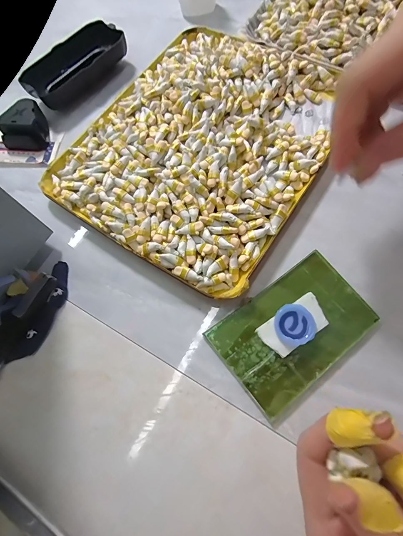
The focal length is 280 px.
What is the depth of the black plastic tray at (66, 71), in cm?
29.4
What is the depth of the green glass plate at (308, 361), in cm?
19.3
